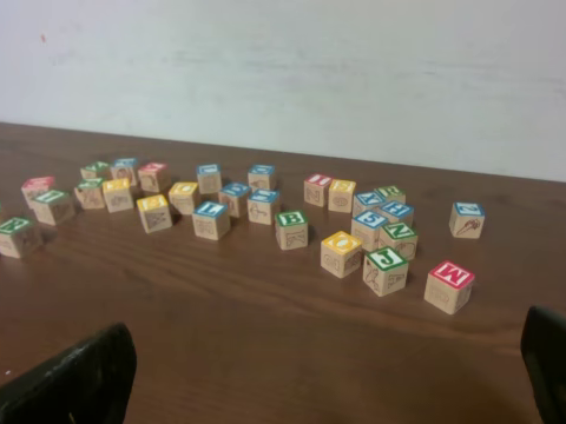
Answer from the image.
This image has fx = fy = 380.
Query: Given the gripper's current pointing direction, how far ahead of the fingertips is the yellow-faced cube at (341, 245)?
Result: 25.4cm
Query: Suppose you drive the end effector forward by 9.5cm. Would you still come up short of the pale numbered cube at (448, 278)?
Result: yep
Query: teleop check: sideways distance from claw to the pale numbered cube at (448, 278)?
Result: right 11.2cm
Query: Please report the left/right offset of the yellow-faced cube at (341, 245) from the gripper.
Result: right 2.1cm
